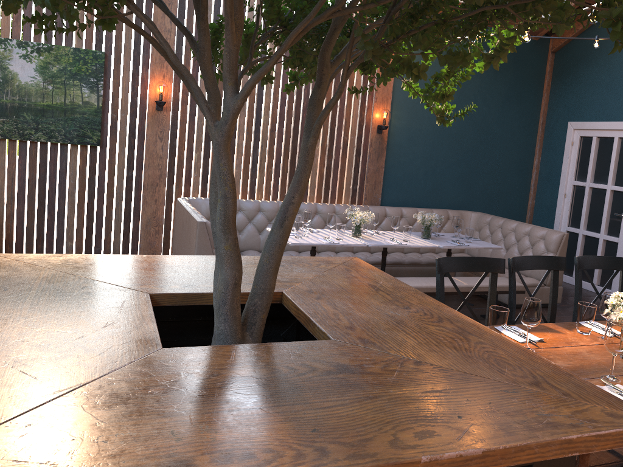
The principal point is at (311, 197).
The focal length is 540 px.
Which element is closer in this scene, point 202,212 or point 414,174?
point 202,212

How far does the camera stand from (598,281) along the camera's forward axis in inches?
275

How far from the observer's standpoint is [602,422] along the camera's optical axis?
1.29 m

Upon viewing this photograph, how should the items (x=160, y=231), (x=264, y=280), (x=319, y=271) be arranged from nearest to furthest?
(x=264, y=280) → (x=319, y=271) → (x=160, y=231)

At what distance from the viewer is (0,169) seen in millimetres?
5493

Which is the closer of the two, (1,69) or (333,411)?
(333,411)

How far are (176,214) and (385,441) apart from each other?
4.87m

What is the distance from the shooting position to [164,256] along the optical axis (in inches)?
101

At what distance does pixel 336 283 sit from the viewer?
236 cm

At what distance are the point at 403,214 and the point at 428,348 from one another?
17.7 feet

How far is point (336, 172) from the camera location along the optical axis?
6.81 metres

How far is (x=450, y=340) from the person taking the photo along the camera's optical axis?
69.9 inches

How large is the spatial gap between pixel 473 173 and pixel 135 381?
6.91 m

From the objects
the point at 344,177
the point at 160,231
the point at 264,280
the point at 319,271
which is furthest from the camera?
the point at 344,177

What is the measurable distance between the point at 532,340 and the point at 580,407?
1.35 m

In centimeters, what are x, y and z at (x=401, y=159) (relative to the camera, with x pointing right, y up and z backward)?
(120, 51, -717)

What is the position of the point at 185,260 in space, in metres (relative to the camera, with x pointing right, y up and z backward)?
(-0.59, -0.30, -2.52)

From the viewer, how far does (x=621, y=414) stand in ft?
4.43

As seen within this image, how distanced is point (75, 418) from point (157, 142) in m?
5.15

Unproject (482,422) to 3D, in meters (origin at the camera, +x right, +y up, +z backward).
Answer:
(0.39, -0.52, -1.24)

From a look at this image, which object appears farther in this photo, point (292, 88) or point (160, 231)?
point (160, 231)

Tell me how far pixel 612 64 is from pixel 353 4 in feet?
20.8

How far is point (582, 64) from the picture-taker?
7318mm
